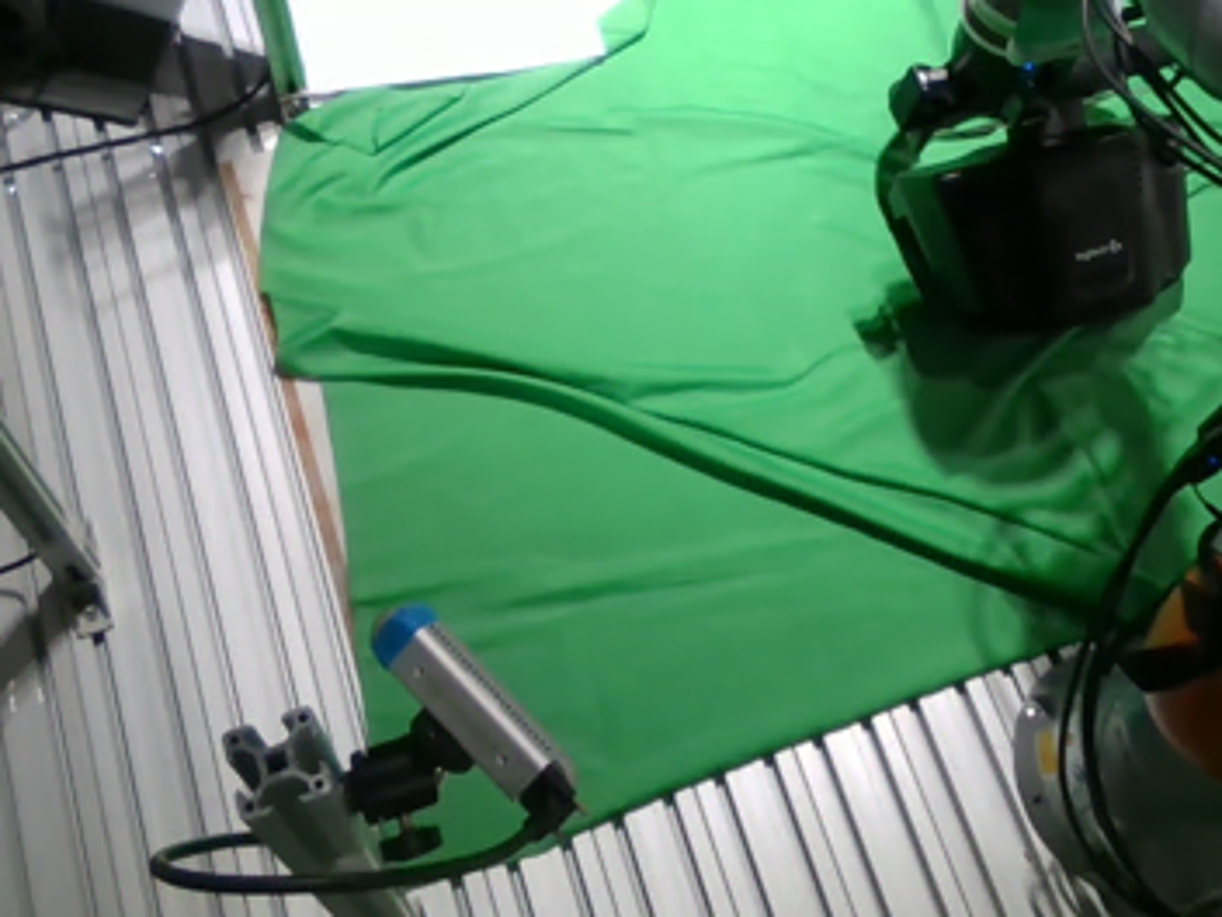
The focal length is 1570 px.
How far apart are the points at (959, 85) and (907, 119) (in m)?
0.050
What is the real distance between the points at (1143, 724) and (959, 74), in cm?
51.4
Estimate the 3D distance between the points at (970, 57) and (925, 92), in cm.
4.5
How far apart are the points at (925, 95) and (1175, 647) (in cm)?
48.0
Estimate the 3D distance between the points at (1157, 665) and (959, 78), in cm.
48.7
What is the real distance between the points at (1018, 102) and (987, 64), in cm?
13.2
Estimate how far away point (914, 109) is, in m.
1.253
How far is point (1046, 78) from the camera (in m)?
1.307
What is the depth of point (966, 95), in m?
1.255
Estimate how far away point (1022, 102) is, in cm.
132.1
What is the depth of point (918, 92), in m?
1.239
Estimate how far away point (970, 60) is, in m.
1.214
